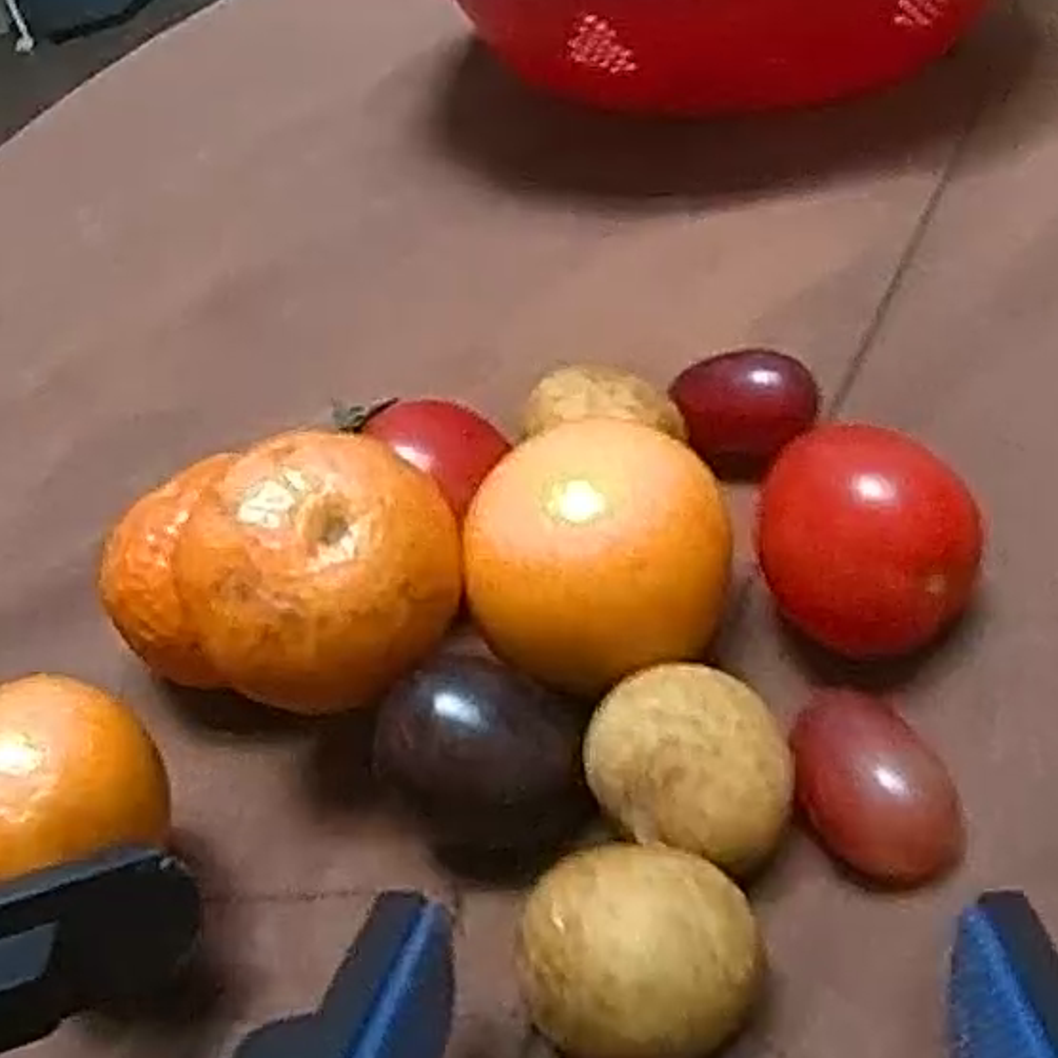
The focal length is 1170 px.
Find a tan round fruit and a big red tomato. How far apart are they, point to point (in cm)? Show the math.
Tan round fruit: pixel (689, 767), depth ≈ 13.8 cm
Big red tomato: pixel (868, 535), depth ≈ 15.1 cm
Gap in the image plane ≈ 3.7 cm
Depth gap = 15.1 - 13.8 = 1.3 cm
Distance = √(gap in the image plane² + depth gap²) = √(3.7² + 1.3²) = 3.9 cm
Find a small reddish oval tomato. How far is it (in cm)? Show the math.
Pixel: (874, 788)
Opposite edges: (798, 714), (948, 874)
Size in pixels = √((948 - 798)² + (874 - 714)²) = 219 px
Real size ≈ 2.8 cm
Distance from the camera = focal length × real size / size in pixels = 1170 × 2.8 / 219 = 15.0 cm
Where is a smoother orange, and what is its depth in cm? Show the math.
Pixel: (596, 550)
Opposite edges: (466, 562), (732, 550)
Size in pixels = √((732 - 466)² + (562 - 550)²) = 266 px
Real size ≈ 3.5 cm
Distance from the camera = focal length × real size / size in pixels = 1170 × 3.5 / 266 = 15.4 cm
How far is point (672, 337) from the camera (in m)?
0.224
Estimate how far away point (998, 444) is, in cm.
19.1
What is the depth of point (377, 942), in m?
0.108
